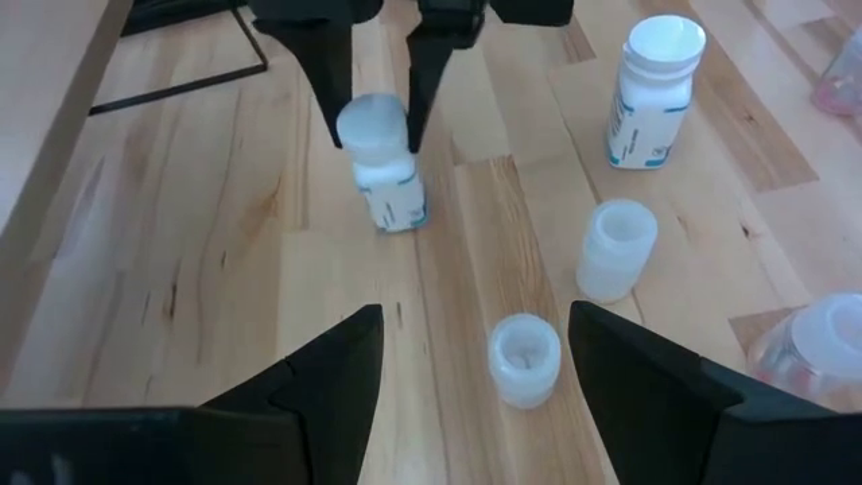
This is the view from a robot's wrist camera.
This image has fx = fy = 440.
(1) Relative move from jaws to the small translucent bottle at (837, 96) (m)? Count right and up and forward as positive.
Solution: (+0.248, +0.052, +0.200)
